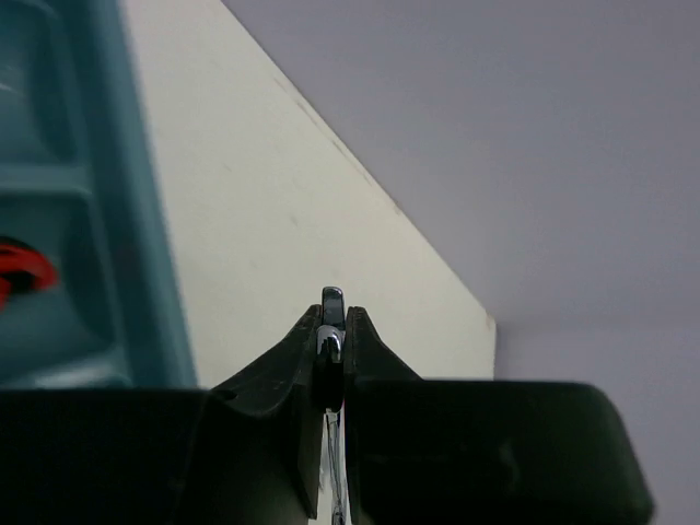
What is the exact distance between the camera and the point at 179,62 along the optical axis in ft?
1.311

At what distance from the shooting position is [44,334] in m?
0.269

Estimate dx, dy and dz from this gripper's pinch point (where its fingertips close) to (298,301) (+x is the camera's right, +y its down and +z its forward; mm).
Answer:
(-56, 21, 330)

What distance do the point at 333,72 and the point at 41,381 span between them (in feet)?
1.408

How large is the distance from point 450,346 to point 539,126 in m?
0.403

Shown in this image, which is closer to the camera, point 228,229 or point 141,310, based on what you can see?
point 141,310

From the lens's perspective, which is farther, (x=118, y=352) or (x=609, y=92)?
(x=609, y=92)

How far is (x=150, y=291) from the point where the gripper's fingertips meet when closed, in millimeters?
157

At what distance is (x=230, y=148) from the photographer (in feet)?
1.423

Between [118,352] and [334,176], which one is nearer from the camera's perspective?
[118,352]

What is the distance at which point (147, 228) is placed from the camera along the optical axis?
256 millimetres

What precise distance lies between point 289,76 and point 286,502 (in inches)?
20.87

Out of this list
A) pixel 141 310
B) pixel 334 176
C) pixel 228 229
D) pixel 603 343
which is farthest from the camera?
pixel 603 343

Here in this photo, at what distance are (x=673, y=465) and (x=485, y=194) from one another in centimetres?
55.4

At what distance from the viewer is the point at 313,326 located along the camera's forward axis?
0.400ft

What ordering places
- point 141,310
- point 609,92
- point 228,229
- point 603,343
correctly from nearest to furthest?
point 141,310
point 228,229
point 609,92
point 603,343

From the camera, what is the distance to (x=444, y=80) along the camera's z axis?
0.486 m

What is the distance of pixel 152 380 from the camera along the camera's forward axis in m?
0.262

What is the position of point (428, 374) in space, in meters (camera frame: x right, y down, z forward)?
(0.121, 0.171, 0.687)

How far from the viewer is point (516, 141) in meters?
0.541

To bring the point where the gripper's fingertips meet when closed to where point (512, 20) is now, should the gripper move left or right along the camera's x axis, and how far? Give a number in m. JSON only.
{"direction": "right", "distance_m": 0.163}

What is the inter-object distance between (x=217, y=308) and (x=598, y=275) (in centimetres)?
66.5

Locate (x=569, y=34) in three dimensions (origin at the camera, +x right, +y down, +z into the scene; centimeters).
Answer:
(21.3, -23.1, 41.6)

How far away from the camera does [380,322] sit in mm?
601

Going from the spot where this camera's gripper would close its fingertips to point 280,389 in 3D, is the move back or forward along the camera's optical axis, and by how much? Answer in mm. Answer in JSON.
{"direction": "back", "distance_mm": 72}

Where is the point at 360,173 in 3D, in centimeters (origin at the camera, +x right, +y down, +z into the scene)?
(1.1, -13.6, 61.6)

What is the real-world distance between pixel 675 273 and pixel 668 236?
0.112m
